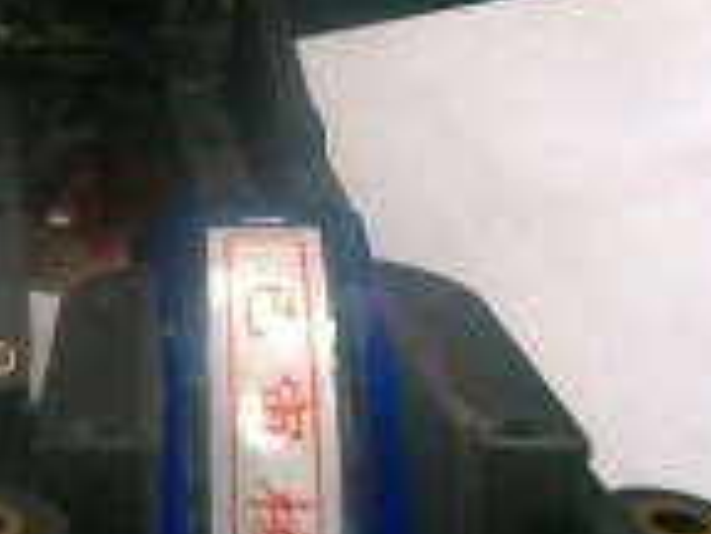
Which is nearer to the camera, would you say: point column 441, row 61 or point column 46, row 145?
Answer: Point column 46, row 145.
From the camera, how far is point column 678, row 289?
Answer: About 413 millimeters.
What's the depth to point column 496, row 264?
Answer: About 421 millimeters.
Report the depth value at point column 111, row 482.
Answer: About 73 millimeters.
